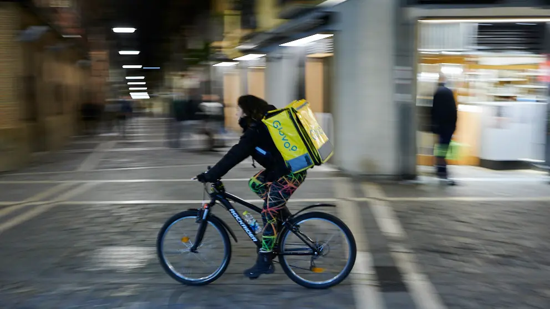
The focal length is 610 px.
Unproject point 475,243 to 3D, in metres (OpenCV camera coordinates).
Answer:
(2.17, 0.96, 6.64)

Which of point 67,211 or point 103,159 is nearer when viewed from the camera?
point 67,211

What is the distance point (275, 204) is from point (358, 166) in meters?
6.24

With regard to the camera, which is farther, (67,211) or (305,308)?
(67,211)

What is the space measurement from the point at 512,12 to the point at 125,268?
803 centimetres

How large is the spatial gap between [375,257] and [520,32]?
6.82 meters

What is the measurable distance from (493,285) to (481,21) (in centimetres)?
677

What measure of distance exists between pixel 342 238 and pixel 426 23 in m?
6.94

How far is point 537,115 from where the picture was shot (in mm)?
11727

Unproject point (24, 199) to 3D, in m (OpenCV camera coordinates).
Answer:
(-3.95, 0.71, 9.67)

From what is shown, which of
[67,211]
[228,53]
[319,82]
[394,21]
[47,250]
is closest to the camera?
[47,250]

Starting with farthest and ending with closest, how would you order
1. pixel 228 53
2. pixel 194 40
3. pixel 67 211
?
pixel 194 40 > pixel 228 53 > pixel 67 211

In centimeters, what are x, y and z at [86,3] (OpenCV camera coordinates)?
(-1022, -818, 3325)

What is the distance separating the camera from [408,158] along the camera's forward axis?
429 inches

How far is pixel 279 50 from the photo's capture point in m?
16.5

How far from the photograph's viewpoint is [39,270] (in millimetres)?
5879

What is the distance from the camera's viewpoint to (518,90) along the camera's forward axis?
1215 centimetres

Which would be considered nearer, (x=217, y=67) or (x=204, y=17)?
(x=217, y=67)

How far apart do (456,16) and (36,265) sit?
795cm

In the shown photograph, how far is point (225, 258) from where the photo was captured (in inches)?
208

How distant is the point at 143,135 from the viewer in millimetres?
24906

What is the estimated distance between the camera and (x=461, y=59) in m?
12.1

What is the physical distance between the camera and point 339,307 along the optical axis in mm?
4777
